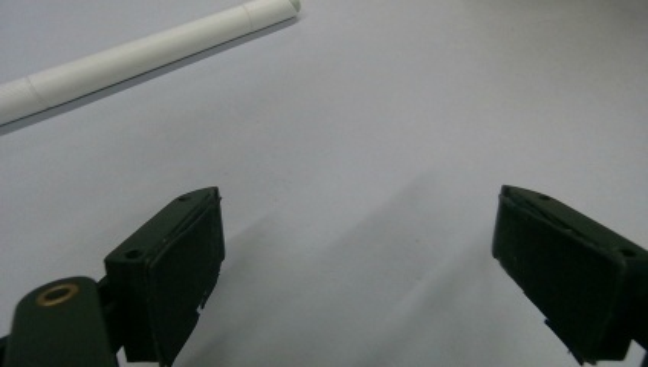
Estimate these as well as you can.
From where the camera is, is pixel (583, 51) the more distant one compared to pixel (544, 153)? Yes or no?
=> Yes.
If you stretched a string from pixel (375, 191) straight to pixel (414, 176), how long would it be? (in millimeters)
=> 19 millimetres.
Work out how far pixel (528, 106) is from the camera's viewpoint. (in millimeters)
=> 160 millimetres.
